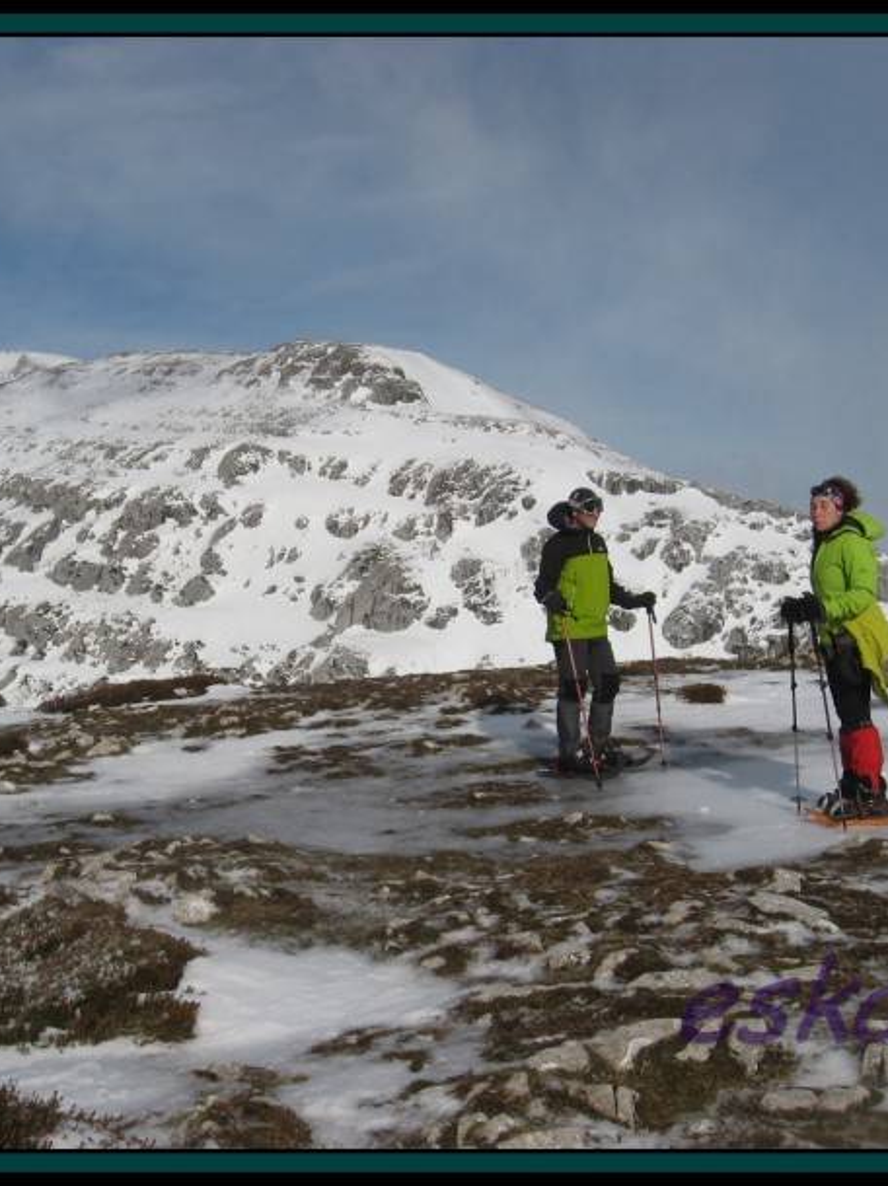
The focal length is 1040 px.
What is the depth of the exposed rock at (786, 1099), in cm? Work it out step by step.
Edges: (759, 1102), (820, 1099)
Physical size ~ 32.6 cm
Size in the image = sqrt((820 - 759)**2 + (1102 - 1099)**2) = 61 px
Depth = focal length * physical size / size in the image = 1040 * 32.6 / 61 = 555.8 cm
